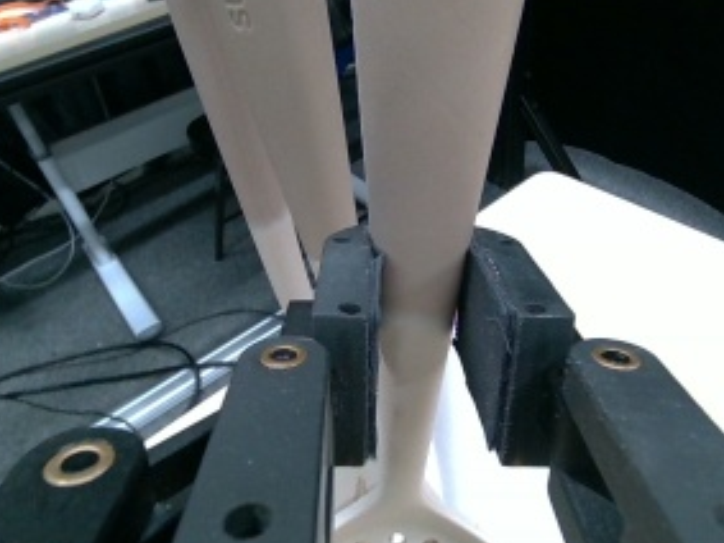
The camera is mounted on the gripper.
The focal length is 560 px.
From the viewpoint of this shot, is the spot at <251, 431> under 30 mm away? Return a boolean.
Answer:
False
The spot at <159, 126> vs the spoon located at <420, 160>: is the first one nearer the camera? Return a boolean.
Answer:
False
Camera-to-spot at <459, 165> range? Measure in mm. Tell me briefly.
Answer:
83 mm.
